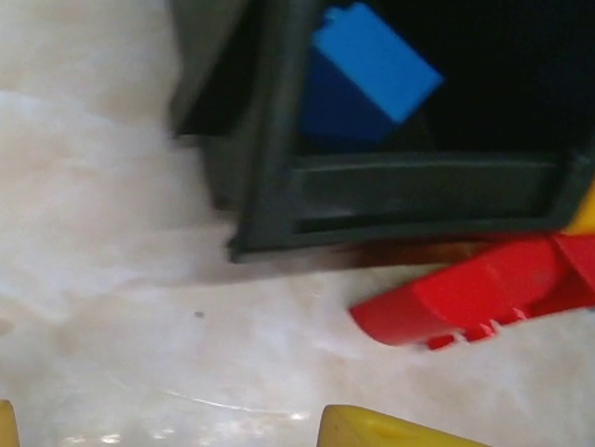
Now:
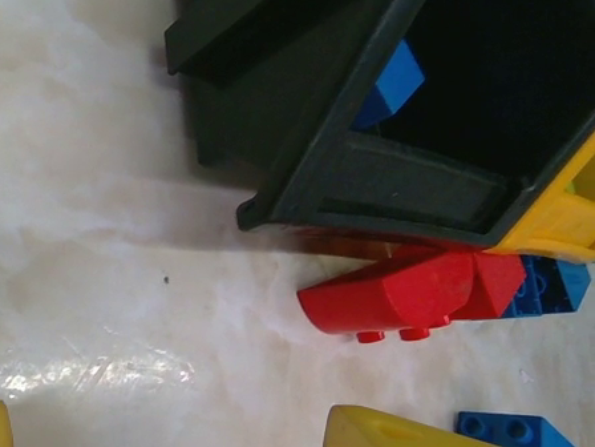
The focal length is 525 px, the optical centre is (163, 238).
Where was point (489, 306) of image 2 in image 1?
[588, 291]
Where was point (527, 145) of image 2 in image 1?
[572, 114]
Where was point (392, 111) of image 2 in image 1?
[396, 120]
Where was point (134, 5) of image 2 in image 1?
[145, 87]
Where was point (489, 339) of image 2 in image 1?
out of view
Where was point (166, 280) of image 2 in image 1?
[200, 314]
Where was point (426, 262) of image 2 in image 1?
[477, 258]
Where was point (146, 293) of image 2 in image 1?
[181, 328]
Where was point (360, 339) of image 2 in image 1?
[431, 347]
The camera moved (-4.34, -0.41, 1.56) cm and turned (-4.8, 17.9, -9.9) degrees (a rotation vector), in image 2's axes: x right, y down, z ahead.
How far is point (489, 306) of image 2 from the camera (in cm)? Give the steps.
In image 1: (588, 291)
Lens distortion: too large to triangulate
Depth: about 19.5 cm
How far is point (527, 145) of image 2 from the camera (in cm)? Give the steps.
In image 1: (572, 114)
Lens distortion: too large to triangulate
Depth: about 17.0 cm
